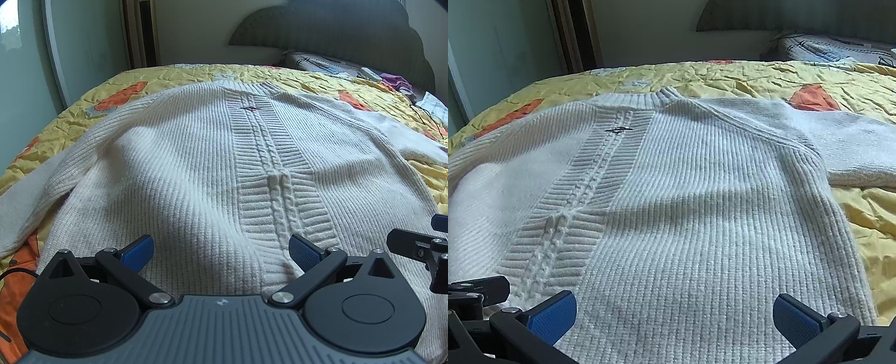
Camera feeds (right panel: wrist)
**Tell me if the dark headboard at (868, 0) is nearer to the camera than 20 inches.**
no

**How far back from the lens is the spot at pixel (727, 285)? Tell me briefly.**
The spot at pixel (727, 285) sits about 7.4 inches away.

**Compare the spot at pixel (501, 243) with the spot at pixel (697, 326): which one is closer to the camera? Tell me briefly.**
The spot at pixel (697, 326) is nearer the lens.

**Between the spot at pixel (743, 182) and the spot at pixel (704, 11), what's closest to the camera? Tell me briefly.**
Pretty sure it's the spot at pixel (743, 182).

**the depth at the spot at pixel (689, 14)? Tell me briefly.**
Somewhere near 53.3 inches.

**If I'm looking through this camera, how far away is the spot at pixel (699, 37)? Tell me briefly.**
The depth is 55.5 inches.

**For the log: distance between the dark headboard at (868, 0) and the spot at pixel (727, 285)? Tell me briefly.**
roughly 63.0 inches

